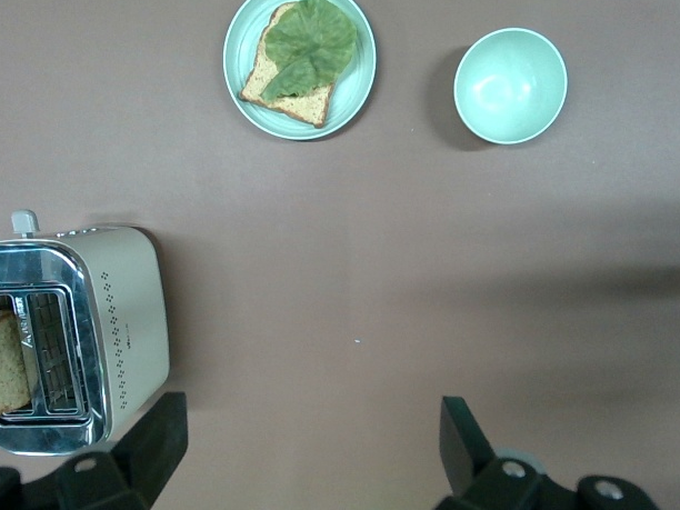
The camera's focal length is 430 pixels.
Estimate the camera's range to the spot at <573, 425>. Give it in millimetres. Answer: 639 mm
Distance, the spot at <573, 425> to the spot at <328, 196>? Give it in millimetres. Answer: 500 mm
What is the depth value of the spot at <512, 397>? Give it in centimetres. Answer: 63.7 cm
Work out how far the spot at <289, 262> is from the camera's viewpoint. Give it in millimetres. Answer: 621 mm
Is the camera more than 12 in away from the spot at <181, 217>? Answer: yes
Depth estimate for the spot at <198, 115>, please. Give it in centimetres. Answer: 59.5 cm
